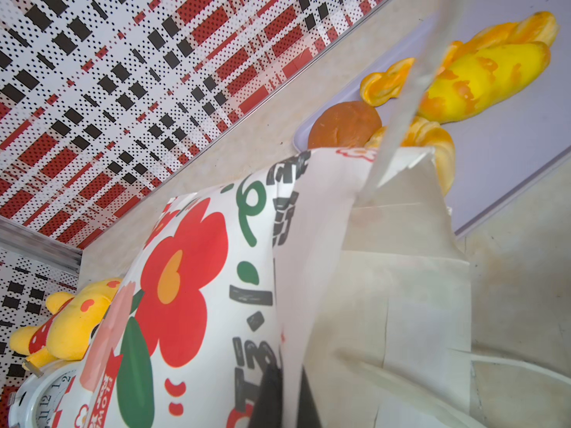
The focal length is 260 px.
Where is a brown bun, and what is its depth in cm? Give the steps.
Pixel: (346, 124)
Edge pixels: (313, 125), (381, 123)
Apparent size = √((381 - 313)² + (125 - 123)²) = 68 px
Actual size ≈ 8.0 cm
Distance = focal length × actual size / apparent size = 260 × 8.0 / 68 = 30.6 cm
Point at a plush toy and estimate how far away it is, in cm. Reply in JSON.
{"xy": [59, 339], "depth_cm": 30.7}
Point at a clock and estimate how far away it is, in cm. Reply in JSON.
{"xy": [34, 404], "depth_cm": 27.0}
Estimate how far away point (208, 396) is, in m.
0.11
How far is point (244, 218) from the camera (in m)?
0.13
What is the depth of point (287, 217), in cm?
11.6
